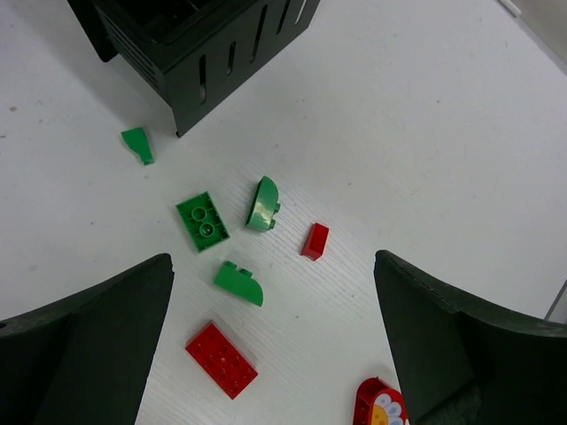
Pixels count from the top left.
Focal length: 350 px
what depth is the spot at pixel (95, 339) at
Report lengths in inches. Looks like 3.5 inches.
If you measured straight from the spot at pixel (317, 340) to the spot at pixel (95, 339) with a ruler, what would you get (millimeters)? It's about 287 millimeters.
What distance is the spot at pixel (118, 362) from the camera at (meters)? Depth: 0.101 meters.
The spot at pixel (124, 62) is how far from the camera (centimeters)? 33.7 centimeters or so.
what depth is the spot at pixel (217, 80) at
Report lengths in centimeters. I'd say 29.3 centimeters.
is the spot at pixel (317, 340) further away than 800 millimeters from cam no
